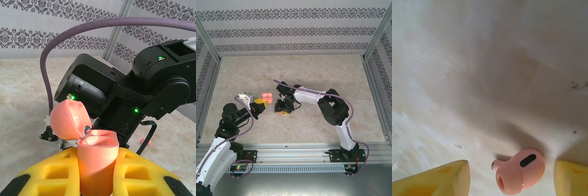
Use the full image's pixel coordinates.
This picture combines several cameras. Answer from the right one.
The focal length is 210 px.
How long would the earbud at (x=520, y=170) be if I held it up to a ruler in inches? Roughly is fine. 1
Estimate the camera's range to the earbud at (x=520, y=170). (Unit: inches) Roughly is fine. 3
